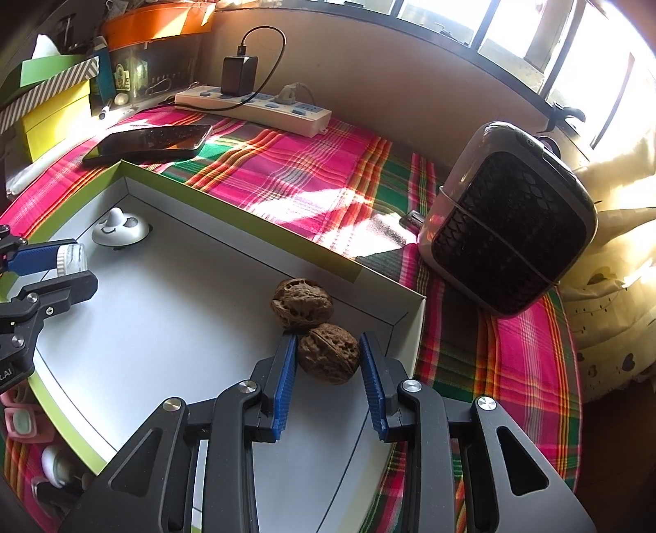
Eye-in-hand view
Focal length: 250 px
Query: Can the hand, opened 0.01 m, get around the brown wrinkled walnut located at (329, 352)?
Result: No
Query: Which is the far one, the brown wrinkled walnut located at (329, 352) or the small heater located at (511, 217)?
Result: The small heater.
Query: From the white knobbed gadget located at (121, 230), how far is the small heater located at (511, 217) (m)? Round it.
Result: Estimated: 0.24 m.
